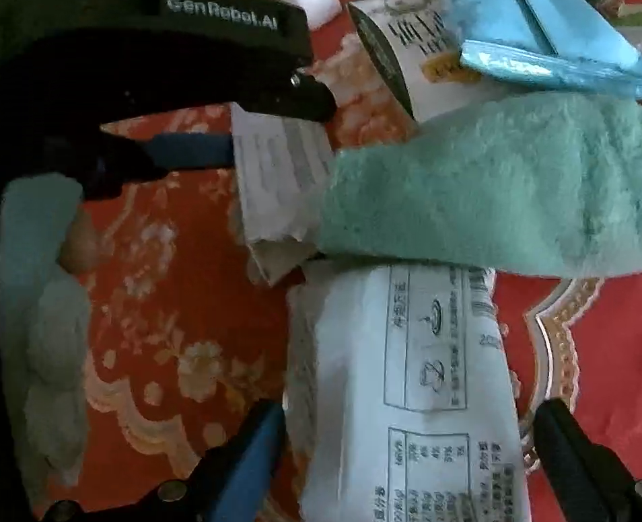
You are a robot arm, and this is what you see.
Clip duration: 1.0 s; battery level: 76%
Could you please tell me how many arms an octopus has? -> An octopus has eight arms.
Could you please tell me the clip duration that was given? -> The clip duration given is 1.0 s.
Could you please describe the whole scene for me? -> A red and orange cloth with a floral pattern is covered with assorted items, among them a white packet with printed text, a green soft-looking object and a shiny light blue packet. Black gripper parts with blue-grey pads reach in from the edges. The picture is somewhat blurry.
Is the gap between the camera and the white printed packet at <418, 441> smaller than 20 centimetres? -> yes
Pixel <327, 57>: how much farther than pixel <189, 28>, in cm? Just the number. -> 15.6
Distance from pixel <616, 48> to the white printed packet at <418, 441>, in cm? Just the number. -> 14.4
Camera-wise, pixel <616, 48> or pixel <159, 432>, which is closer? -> pixel <616, 48>
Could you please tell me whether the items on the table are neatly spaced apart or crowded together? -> Crowded together
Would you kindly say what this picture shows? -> It shows black gripper parts around several packaged items, including a white printed packet and a green bundle, on a red patterned cloth.
